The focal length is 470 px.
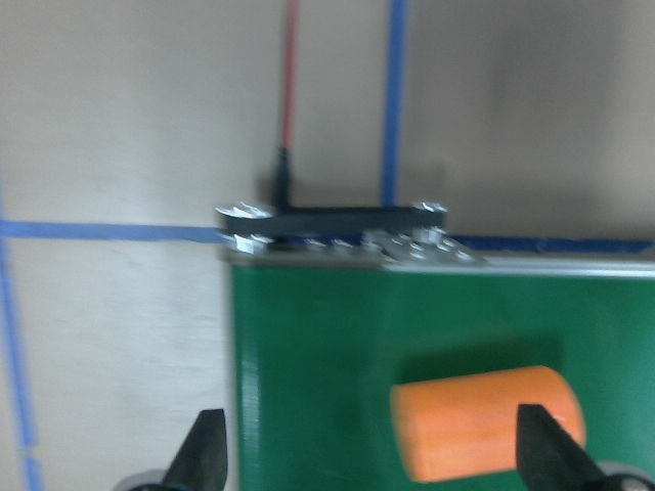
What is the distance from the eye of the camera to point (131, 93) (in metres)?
0.281

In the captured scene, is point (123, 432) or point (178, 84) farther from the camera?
point (123, 432)

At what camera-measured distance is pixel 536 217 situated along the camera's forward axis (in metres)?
0.322

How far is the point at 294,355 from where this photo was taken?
251 millimetres

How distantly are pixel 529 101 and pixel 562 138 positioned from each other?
34 millimetres

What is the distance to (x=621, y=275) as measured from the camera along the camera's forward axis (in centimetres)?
26.3

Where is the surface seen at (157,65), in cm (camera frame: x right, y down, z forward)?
(-10.2, -10.7, 27.9)

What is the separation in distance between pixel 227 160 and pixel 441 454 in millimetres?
206

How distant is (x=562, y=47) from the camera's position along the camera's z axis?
298 millimetres

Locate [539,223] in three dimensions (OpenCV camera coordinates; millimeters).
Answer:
(143, -16, 324)

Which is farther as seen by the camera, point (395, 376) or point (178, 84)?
point (178, 84)

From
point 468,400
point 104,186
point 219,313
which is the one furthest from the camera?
point 219,313

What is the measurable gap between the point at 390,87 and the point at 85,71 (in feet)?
0.593

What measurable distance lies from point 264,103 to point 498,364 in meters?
0.204

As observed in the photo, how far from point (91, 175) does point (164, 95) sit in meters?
0.066

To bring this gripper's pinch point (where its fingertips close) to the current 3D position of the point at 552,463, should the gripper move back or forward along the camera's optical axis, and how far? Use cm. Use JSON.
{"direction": "back", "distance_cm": 4.0}

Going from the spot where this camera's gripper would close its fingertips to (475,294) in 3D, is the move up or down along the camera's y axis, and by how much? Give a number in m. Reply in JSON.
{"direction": "up", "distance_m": 0.032}

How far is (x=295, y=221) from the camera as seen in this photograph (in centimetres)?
27.7

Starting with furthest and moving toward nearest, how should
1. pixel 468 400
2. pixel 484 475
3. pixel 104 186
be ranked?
1. pixel 104 186
2. pixel 484 475
3. pixel 468 400

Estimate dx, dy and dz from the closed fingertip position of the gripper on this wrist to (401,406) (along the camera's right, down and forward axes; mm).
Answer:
(26, 28, 94)

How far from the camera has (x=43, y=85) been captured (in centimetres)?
27.6

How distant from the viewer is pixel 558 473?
4.60 inches

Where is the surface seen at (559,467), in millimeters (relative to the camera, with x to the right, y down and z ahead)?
(56, 54, 116)

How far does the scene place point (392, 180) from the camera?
0.307 metres

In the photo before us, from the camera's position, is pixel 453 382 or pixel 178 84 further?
pixel 178 84

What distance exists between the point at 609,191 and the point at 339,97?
19.5 centimetres

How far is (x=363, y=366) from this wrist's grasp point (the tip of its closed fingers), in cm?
9.4
